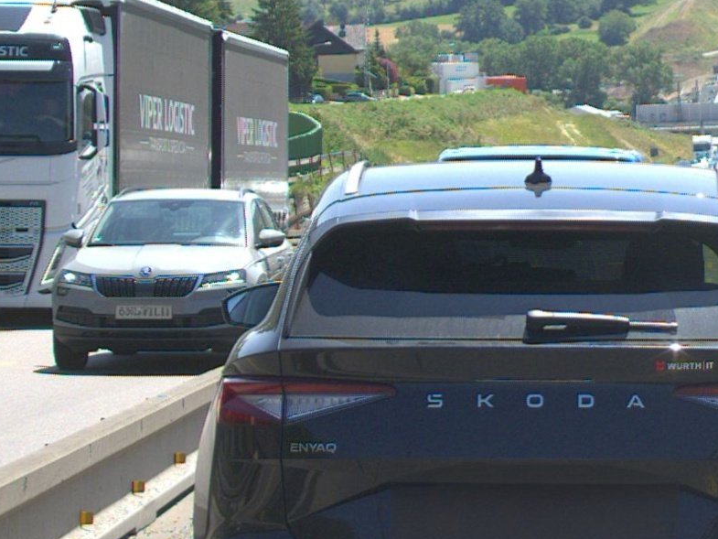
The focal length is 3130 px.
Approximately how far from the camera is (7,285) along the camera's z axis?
37.0 m

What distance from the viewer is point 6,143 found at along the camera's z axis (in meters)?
37.1

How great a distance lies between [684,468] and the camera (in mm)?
7429

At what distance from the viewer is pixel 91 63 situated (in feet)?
122

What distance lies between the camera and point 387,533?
24.6 ft

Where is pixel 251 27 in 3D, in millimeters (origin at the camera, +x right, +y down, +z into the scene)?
(-1600, -3596, 47052)

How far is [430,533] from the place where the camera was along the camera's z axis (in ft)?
24.4

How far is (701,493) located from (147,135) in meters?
30.3

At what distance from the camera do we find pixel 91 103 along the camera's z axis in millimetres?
38151

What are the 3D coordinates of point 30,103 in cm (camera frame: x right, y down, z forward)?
(-405, -204, 3910)

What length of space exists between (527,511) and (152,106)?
31955 millimetres

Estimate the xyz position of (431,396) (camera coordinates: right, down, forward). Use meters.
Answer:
(0.17, 0.30, 7.38)

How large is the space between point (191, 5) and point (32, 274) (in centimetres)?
599

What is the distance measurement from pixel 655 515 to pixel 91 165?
2985cm

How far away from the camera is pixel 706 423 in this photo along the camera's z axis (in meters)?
7.37

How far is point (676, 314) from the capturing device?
7.52 meters
